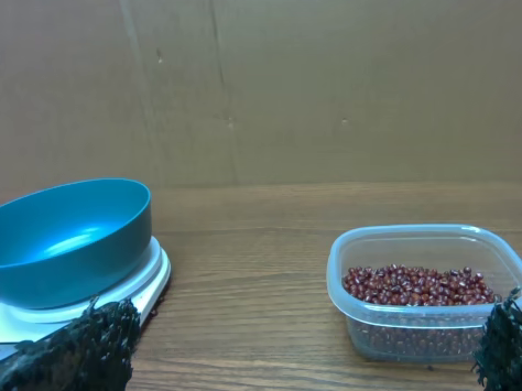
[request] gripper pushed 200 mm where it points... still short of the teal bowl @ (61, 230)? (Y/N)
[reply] Y
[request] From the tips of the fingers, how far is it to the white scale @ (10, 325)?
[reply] That's about 370 mm.
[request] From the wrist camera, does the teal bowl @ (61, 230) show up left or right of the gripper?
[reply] Left!
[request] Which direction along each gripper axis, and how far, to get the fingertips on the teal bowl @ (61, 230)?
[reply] The gripper should go 291 mm to the left, 138 mm down and 275 mm forward.
